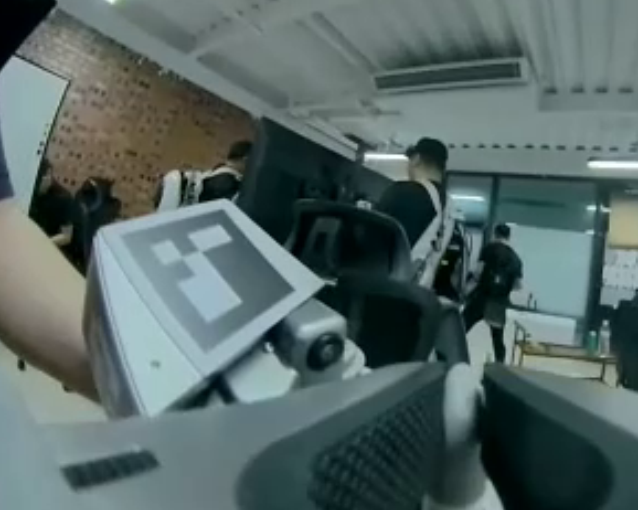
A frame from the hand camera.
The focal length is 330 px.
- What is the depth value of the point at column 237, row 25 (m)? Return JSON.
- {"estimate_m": 2.81}
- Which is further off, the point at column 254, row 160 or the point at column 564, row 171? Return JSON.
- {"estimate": "point at column 564, row 171"}
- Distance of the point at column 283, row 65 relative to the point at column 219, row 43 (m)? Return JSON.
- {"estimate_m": 0.76}
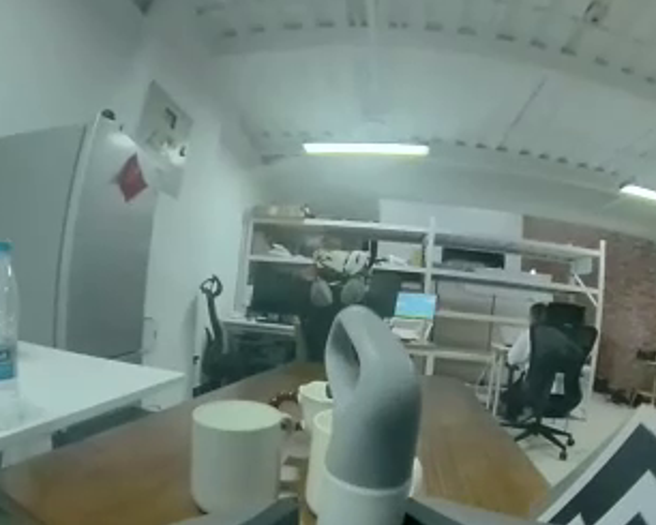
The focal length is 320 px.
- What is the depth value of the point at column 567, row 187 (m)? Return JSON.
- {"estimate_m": 3.96}
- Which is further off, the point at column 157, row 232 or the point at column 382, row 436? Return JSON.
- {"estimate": "point at column 157, row 232"}
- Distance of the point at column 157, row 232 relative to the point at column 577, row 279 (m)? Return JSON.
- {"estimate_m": 4.48}
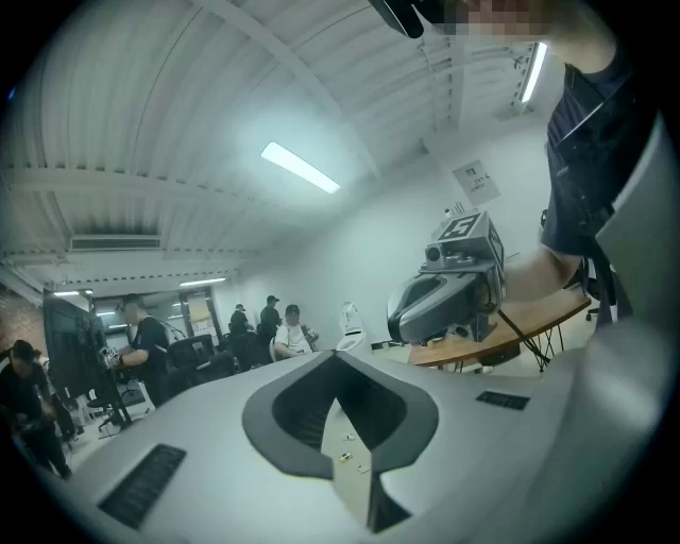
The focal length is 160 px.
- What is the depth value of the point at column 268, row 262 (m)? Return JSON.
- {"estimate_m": 4.10}
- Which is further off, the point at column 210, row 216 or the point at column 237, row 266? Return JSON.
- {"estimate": "point at column 237, row 266"}
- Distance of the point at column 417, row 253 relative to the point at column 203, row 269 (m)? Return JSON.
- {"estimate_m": 5.16}
